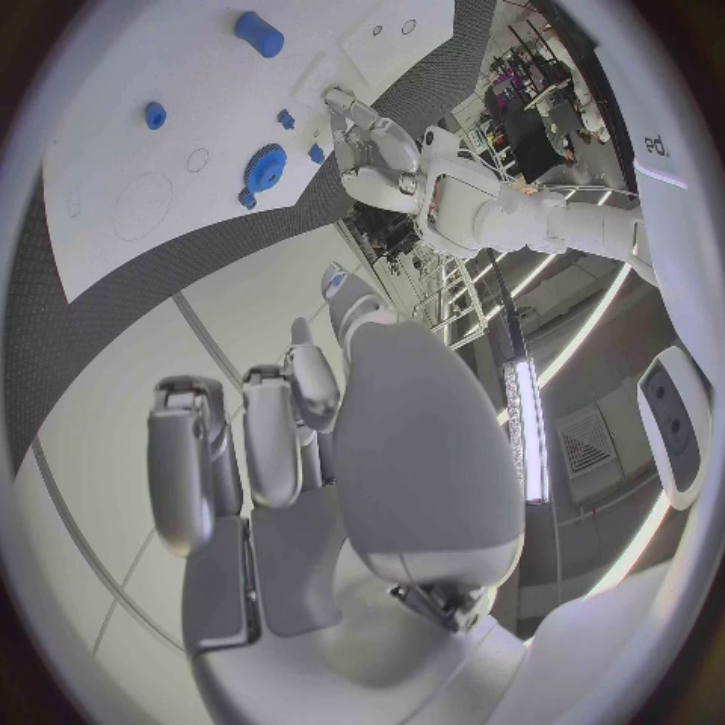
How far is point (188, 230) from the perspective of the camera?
0.191 m

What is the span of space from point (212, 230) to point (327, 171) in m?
0.259

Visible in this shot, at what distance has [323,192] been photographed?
44.7 centimetres

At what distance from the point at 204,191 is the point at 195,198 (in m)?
0.013

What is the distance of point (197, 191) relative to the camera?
0.515ft

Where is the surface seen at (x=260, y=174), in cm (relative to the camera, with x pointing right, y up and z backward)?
(-12.2, 19.4, -20.4)

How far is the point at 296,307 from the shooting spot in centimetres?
121.0

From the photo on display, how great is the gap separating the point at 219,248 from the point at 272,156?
174mm

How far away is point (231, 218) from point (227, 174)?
90mm

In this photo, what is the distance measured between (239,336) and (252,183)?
2.975 feet

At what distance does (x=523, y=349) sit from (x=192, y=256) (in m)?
0.890

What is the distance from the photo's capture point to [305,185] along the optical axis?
1.147 feet

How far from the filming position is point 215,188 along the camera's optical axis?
0.582 feet

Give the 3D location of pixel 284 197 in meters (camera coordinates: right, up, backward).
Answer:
(-0.135, 0.254, -0.329)

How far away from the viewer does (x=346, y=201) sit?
636 millimetres

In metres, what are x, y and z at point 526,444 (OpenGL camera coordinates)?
(0.527, -0.203, -0.480)

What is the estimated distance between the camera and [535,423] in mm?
478

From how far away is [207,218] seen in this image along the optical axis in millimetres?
208
